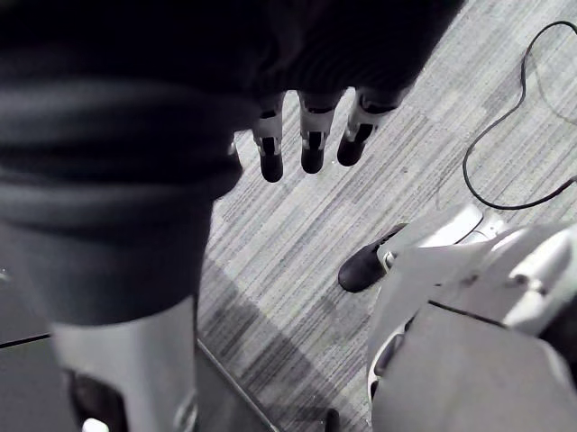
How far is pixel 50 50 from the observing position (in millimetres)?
34

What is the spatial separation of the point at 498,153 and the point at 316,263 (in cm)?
44.5

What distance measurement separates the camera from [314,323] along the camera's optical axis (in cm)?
61.2

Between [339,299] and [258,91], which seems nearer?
[258,91]

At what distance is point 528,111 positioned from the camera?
0.568m

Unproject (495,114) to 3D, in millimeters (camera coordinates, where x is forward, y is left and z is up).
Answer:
(581, -457, 237)

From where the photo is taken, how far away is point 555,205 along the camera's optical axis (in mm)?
543

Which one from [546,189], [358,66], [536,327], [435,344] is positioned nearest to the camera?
[358,66]

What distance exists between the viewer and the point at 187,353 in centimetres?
8.1

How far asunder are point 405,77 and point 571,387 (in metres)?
0.100

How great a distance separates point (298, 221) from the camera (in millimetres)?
643

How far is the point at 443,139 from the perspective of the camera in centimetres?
59.8

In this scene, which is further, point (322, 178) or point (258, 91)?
point (322, 178)

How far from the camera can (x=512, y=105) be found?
575mm

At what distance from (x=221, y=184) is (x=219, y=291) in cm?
65.1

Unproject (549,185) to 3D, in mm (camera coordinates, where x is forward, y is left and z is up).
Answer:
(550, -545, 82)

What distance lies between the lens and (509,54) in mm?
585

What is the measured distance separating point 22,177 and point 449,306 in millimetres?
165

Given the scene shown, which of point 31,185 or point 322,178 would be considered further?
point 322,178

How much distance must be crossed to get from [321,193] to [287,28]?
600mm

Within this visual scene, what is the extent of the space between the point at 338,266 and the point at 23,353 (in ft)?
1.705

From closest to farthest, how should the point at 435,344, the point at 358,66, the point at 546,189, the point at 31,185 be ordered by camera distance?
the point at 31,185 < the point at 358,66 < the point at 435,344 < the point at 546,189

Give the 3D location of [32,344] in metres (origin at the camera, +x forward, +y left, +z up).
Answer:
(0.226, 0.207, -0.099)
